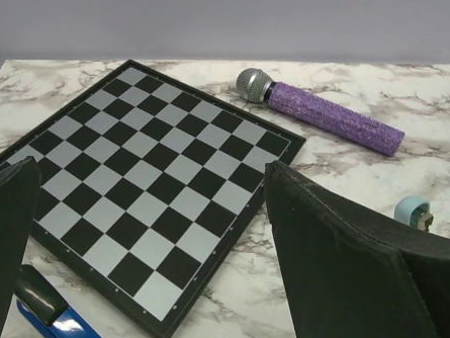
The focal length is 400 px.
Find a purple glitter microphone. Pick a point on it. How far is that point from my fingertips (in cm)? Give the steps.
Where the fingertips would meet: at (150, 170), depth ≈ 14.9 cm
Purple glitter microphone: at (322, 112), depth ≈ 55.6 cm
Ahead = object depth - fingertip depth = 55.6 - 14.9 = 40.7 cm
Right of the fingertips ≈ 22.4 cm
Down from the fingertips ≈ -2.9 cm
Distance = √(ahead² + right² + down²) = √(40.7² + 22.4² + (-2.9)²) = 46.5 cm
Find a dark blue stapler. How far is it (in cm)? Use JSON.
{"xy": [59, 322], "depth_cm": 35.1}
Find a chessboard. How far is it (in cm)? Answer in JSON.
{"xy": [146, 177], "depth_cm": 49.4}
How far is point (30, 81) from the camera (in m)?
0.673
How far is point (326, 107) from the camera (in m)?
0.557
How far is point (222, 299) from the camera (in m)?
0.406
